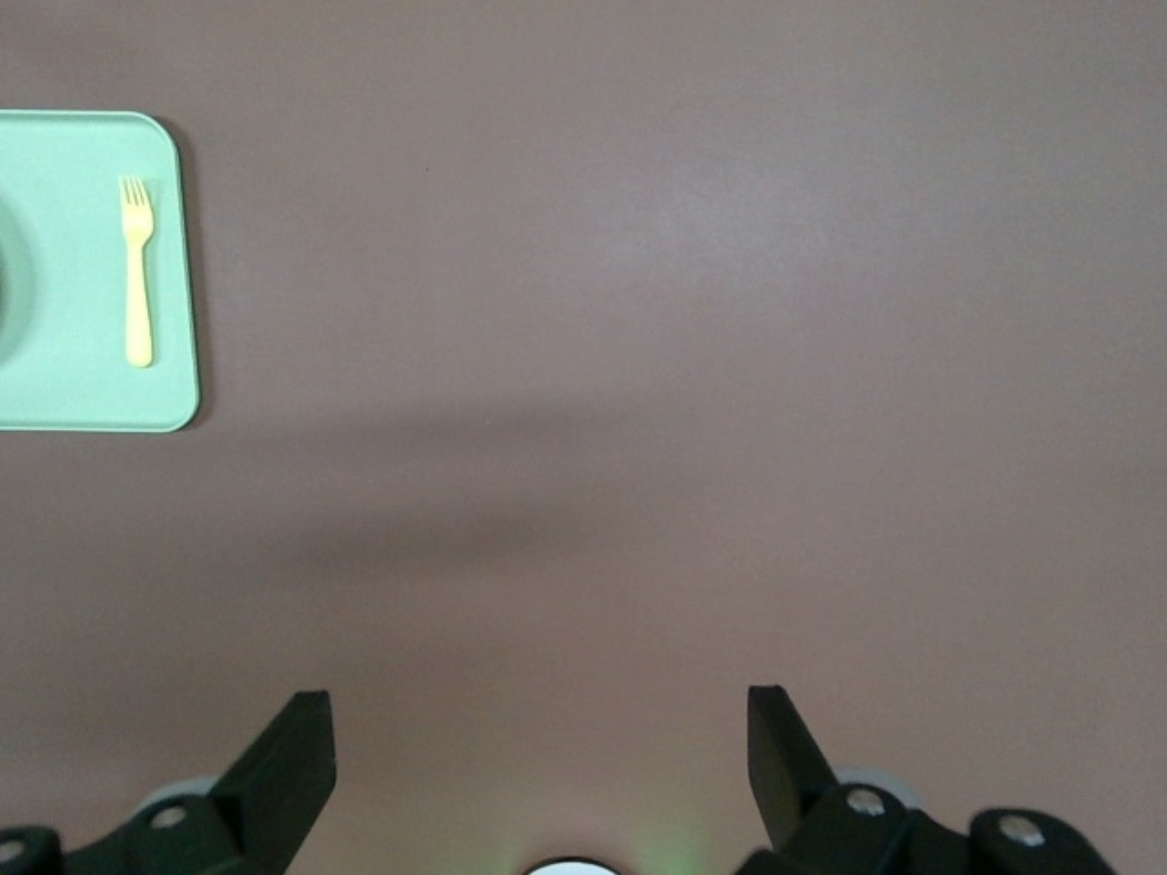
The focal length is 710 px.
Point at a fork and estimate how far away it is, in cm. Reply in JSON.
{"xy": [135, 201], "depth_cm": 58.8}
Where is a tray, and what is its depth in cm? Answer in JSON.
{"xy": [66, 374], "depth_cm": 61.8}
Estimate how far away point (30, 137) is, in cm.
58.0
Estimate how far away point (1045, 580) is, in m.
0.63
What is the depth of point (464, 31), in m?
0.56
